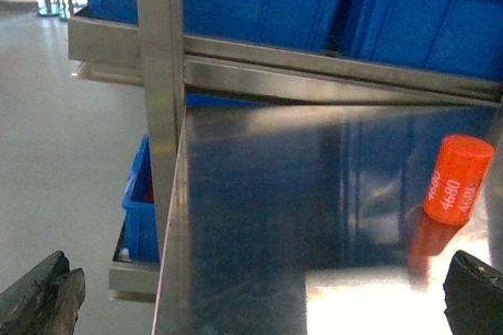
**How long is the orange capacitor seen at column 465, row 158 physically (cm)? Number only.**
9.3

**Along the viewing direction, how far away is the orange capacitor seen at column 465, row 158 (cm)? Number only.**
41.9

